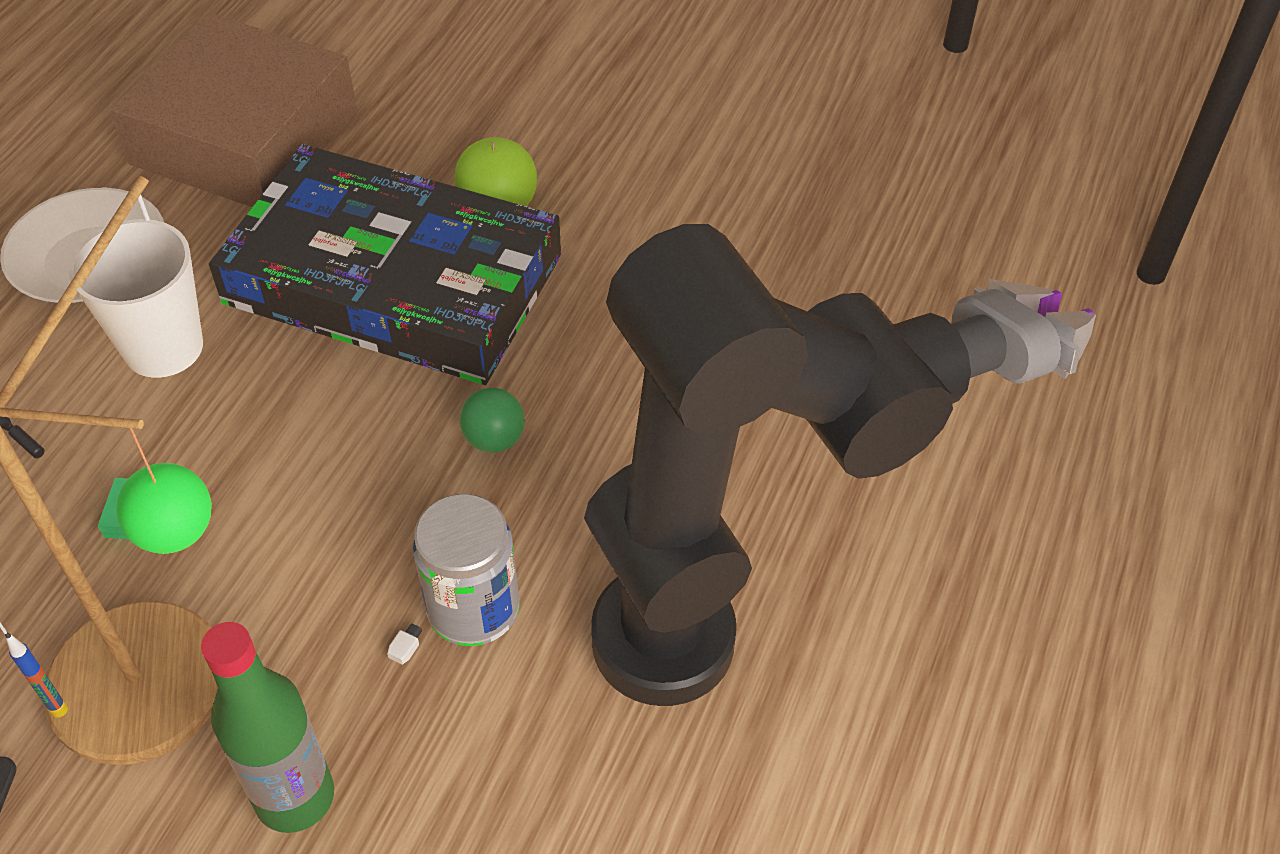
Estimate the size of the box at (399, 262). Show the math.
True size ≈ 28.6 cm
Opposite edges: (246, 215), (533, 303)
Size in pixels = √((533 - 246)² + (303 - 215)²) = 300 px
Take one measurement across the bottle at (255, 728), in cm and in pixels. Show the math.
True size ≈ 5.8 cm
Opposite edges: (221, 746), (303, 705)
Size in pixels = √((303 - 221)² + (746 - 705)²) = 92 px
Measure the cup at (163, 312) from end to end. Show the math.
True size ≈ 9.1 cm
Opposite edges: (113, 239), (195, 358)
Size in pixels = √((195 - 113)² + (358 - 239)²) = 145 px
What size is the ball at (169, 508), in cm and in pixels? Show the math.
True size ≈ 5.5 cm
Opposite edges: (116, 508), (210, 508)
Size in pixels = 210 - 116 = 94 px
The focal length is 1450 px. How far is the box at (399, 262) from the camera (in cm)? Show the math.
Depth = focal length · true size / size in pixels = 1450 · 28.6 / 300 = 138.2 cm
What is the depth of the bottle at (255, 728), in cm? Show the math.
Depth = focal length · true size / size in pixels = 1450 · 5.8 / 92 = 91.4 cm
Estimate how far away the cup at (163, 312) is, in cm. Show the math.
Depth = focal length · true size / size in pixels = 1450 · 9.1 / 145 = 91.0 cm
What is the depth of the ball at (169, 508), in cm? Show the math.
Depth = focal length · true size / size in pixels = 1450 · 5.5 / 94 = 84.8 cm
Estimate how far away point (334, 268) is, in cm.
133.3
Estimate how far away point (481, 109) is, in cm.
155.5
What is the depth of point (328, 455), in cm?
127.4
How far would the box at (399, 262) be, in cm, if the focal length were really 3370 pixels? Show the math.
Depth = focal length · true size / size in pixels = 3370 · 28.6 / 300 = 321.3 cm
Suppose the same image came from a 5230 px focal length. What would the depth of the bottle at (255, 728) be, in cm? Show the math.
Depth = focal length · true size / size in pixels = 5230 · 5.8 / 92 = 329.7 cm
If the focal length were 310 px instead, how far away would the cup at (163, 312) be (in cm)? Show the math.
Depth = focal length · true size / size in pixels = 310 · 9.1 / 145 = 19.5 cm
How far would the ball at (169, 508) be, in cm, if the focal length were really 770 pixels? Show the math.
Depth = focal length · true size / size in pixels = 770 · 5.5 / 94 = 45.1 cm
